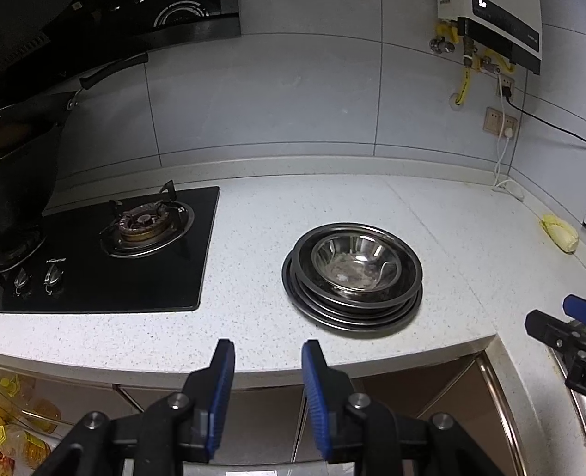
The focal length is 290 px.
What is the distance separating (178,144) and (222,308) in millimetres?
497

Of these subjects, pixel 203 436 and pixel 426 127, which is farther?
pixel 426 127

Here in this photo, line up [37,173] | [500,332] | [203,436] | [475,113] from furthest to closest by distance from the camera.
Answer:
[475,113] > [37,173] > [500,332] > [203,436]

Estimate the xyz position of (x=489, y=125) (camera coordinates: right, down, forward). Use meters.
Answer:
(0.638, -0.382, 0.707)

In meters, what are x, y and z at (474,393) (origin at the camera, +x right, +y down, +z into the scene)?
(0.322, 0.251, 0.361)

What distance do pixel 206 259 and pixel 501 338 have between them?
0.481m

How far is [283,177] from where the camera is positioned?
72.8 cm

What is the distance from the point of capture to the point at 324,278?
35.5 centimetres

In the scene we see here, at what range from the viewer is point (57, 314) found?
32.7cm

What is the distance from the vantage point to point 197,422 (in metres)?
0.064

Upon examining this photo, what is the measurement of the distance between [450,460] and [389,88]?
0.780m

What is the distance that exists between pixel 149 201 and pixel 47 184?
26.4 cm

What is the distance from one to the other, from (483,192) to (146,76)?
1.004 meters

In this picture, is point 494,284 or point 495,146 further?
point 495,146

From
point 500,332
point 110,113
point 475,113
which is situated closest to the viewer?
point 500,332

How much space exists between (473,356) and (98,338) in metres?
0.565

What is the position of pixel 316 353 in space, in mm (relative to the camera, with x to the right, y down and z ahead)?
(10, 45, 105)

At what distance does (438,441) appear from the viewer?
0.055 m

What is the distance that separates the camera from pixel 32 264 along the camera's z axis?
423 mm

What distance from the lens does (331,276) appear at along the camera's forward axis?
40.0cm

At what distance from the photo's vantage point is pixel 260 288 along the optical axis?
1.303 feet

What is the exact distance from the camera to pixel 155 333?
322 mm

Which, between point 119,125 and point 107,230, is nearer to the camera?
point 107,230
